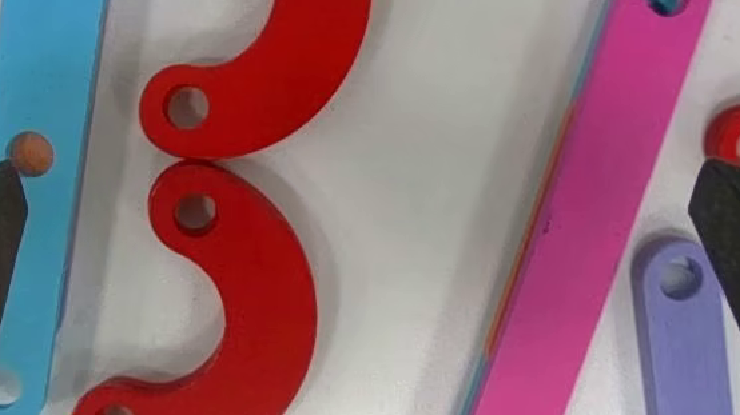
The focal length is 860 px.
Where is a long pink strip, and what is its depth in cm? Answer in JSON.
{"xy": [584, 238], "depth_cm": 18.6}
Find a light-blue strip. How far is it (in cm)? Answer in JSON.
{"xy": [42, 138], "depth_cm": 17.8}
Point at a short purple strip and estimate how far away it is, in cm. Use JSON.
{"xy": [689, 411], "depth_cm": 19.7}
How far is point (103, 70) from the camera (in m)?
0.18
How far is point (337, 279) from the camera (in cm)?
19.5
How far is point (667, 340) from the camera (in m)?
0.19
